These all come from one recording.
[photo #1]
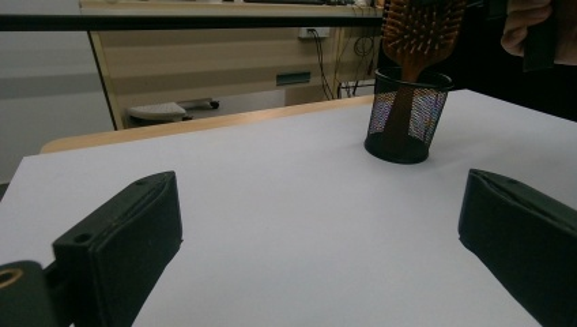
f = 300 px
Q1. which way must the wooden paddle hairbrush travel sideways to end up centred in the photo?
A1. left

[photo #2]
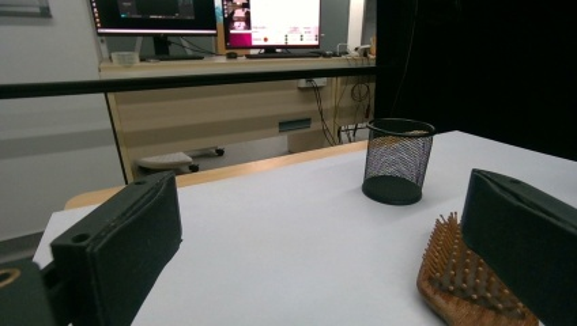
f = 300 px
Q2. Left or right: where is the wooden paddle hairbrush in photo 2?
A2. right

